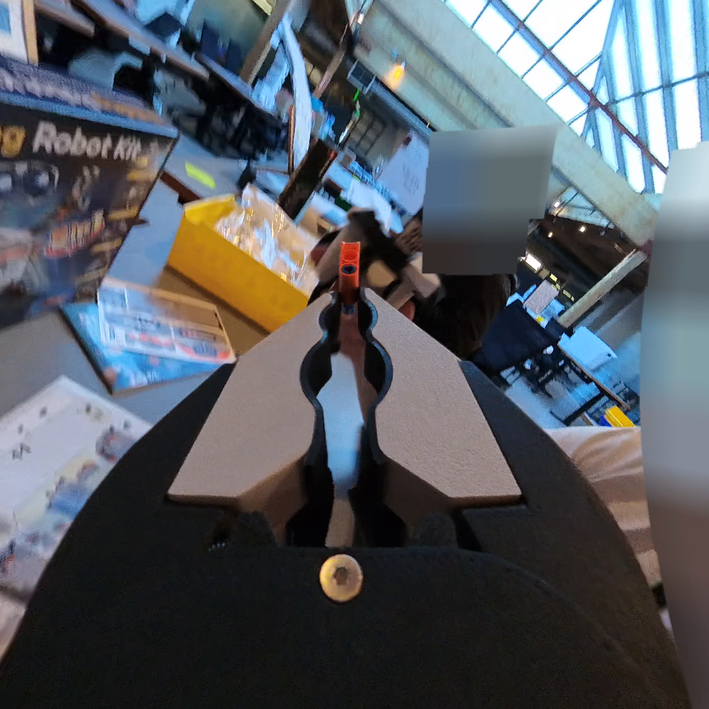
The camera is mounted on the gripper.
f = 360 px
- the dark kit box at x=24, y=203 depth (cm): 24.7
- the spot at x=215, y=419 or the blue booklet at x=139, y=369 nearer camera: spot at x=215, y=419
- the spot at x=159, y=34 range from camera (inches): 90.4
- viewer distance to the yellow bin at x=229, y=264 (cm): 56.8
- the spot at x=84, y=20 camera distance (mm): 1570
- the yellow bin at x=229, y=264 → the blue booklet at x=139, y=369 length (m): 0.238
